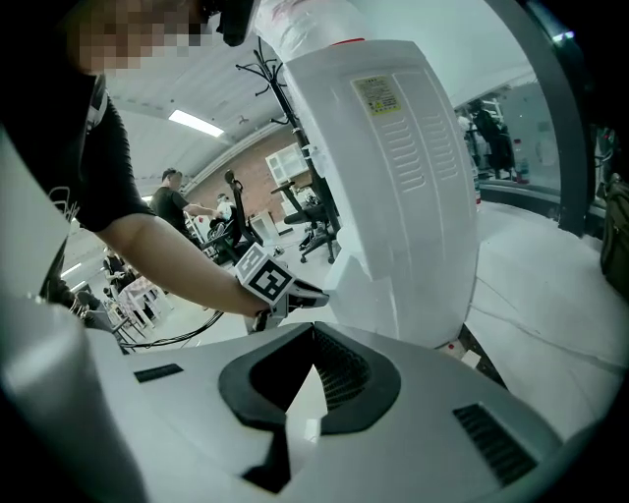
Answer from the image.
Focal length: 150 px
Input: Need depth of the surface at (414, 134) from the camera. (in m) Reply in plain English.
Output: The estimated depth of the surface at (414, 134) from the camera is 0.181 m.
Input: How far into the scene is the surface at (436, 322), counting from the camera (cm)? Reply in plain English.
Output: Seen from the camera, the surface at (436, 322) lies at a depth of 33.3 cm.
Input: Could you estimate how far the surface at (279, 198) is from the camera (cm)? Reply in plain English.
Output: The surface at (279, 198) has a depth from the camera of 355.1 cm.
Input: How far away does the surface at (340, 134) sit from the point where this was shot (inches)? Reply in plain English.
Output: The camera is separated from the surface at (340, 134) by 7.6 in.
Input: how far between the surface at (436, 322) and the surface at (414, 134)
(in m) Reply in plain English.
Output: From the surface at (436, 322) to the surface at (414, 134) it is 0.466 m.
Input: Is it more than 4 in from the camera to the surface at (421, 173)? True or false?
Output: True.
